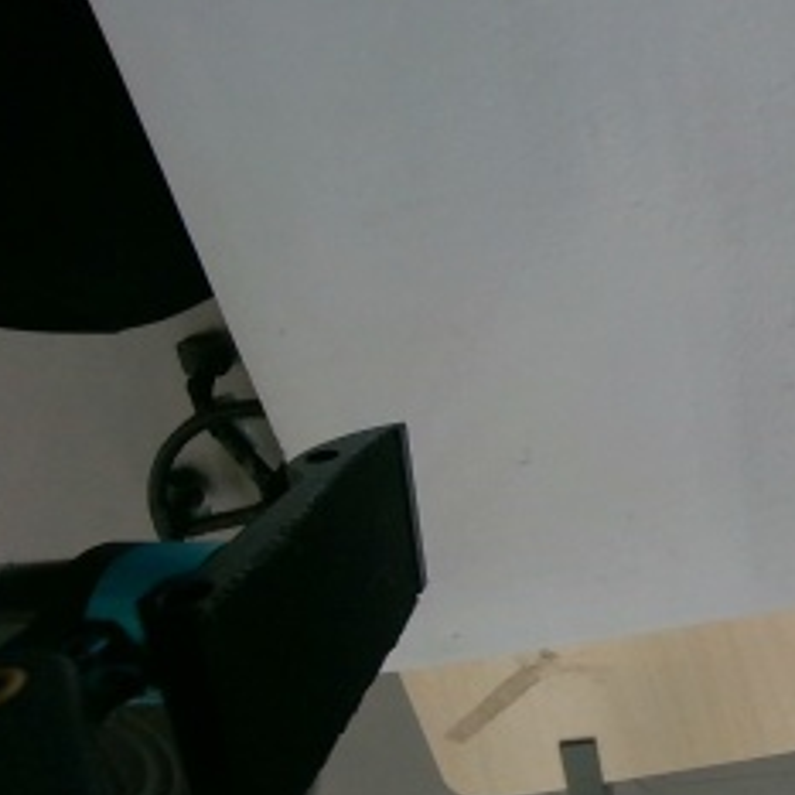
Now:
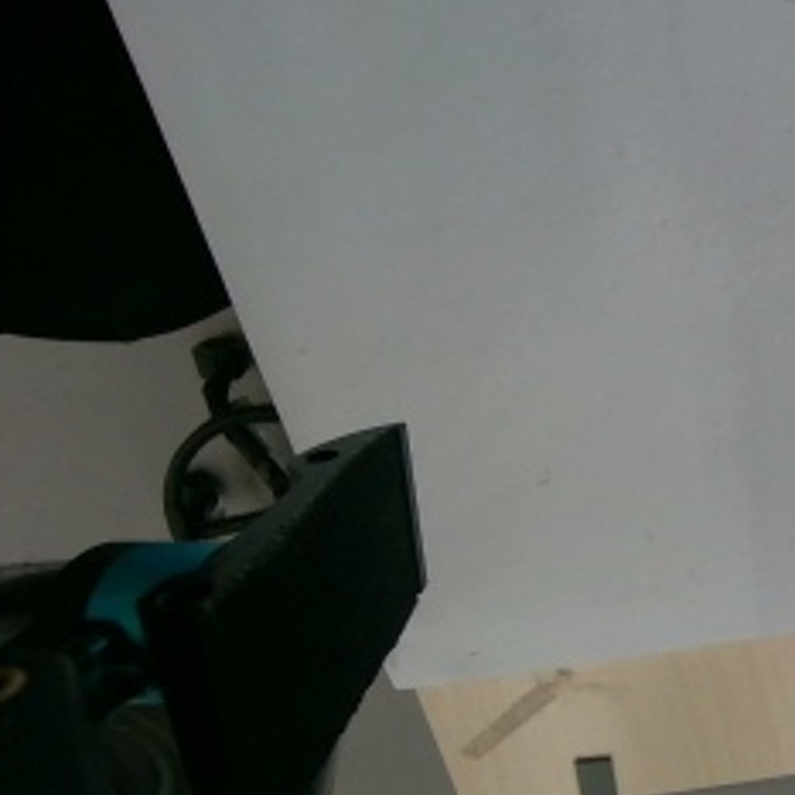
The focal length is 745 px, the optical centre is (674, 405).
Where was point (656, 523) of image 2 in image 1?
[636, 503]
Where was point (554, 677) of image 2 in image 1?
[537, 659]
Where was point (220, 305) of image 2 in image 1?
[203, 295]
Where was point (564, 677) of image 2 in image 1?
[547, 659]
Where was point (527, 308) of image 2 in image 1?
[504, 289]
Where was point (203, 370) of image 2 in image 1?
[186, 366]
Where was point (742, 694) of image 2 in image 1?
[724, 675]
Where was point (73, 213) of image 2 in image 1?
[50, 199]
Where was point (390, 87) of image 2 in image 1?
[365, 67]
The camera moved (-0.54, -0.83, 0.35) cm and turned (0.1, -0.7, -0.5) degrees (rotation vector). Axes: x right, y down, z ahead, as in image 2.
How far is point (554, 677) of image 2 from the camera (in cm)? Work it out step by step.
Same point in image 1: (537, 659)
Lens distortion: small
Without the rotation = (537, 659) rotated by (-0.1, 0.7, 0.5) degrees = (544, 659)
Disparity in y = 659 − 677 = -18 px
Pixels from centre = 659 − 405 = 254 px
Depth = (focal length × move down − pixels from centre × move ahead) ÷ disparity = (745 × (-0.83) − 254 × 0.35) ÷ (-18) = (-618.35 − 88.9) ÷ (-18) = -707.25 ÷ (-18) = 39.3 cm
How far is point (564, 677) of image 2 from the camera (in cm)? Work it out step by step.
Same point in image 1: (547, 659)
Lens distortion: small
Without the rotation = (547, 659) rotated by (-0.1, 0.7, 0.5) degrees = (554, 659)
Disparity in y = 659 − 677 = -18 px
Pixels from centre = 659 − 405 = 254 px
Depth = (focal length × move down − pixels from centre × move ahead) ÷ disparity = (745 × (-0.83) − 254 × 0.35) ÷ (-18) = (-618.35 − 88.9) ÷ (-18) = -707.25 ÷ (-18) = 39.3 cm
